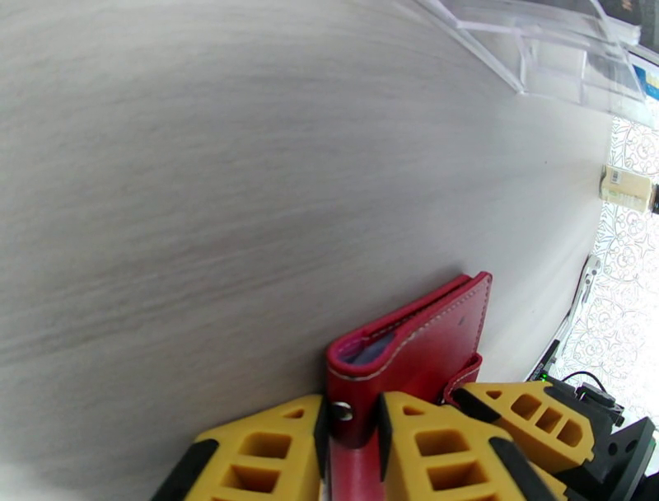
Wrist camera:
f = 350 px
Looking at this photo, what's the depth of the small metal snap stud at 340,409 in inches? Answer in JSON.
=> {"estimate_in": 3}
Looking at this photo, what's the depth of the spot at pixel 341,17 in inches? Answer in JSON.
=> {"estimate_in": 2}
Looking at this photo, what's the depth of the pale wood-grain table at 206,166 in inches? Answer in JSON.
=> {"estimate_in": 2}
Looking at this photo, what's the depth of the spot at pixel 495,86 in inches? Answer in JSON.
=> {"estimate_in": 4}
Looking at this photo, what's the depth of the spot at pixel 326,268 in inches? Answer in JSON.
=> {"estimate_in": 3}
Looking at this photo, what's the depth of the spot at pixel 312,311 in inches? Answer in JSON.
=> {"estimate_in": 3}
